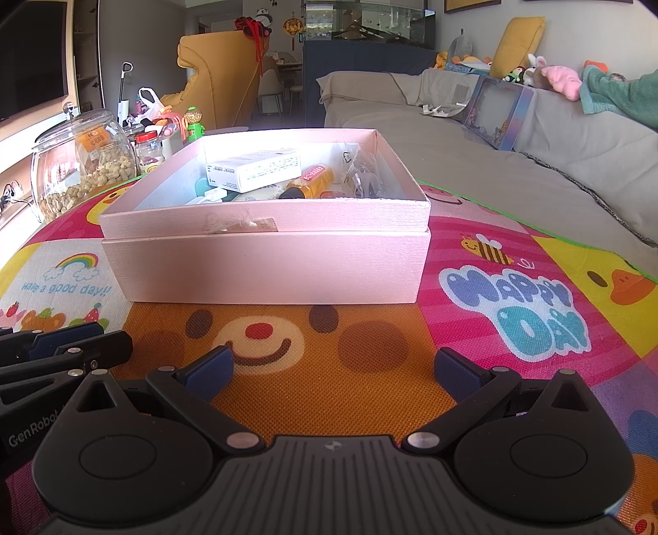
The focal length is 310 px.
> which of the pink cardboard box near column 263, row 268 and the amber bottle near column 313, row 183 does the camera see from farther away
the amber bottle
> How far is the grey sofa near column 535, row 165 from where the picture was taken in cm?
74.6 cm
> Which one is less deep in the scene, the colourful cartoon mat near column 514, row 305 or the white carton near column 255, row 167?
the colourful cartoon mat
